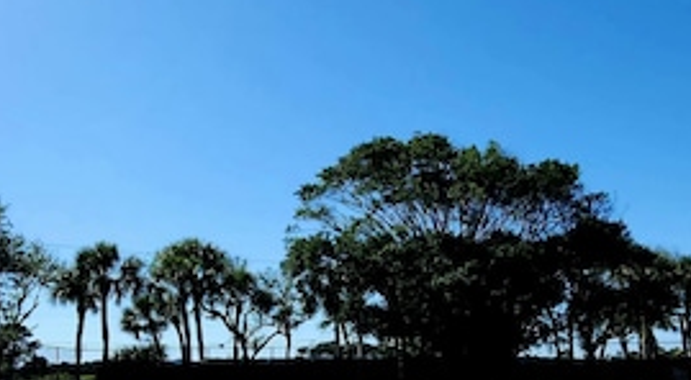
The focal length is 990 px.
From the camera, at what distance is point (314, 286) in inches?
1688

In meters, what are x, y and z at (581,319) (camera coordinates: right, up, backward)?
(11.10, -6.09, -45.67)

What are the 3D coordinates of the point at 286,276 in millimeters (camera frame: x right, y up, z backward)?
(-2617, -3863, -44123)

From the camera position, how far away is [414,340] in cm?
4159

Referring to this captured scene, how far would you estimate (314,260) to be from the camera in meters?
42.6

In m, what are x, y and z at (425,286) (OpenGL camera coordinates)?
(3.23, -3.90, -39.67)

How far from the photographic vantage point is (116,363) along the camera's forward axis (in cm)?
4320

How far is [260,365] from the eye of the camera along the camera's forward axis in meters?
44.0

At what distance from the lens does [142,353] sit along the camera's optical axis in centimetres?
6715

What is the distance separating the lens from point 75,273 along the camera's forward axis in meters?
57.3

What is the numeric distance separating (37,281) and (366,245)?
529 inches

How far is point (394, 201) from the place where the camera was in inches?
1714

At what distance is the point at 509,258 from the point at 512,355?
4.63 metres

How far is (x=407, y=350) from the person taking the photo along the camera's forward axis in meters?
42.4
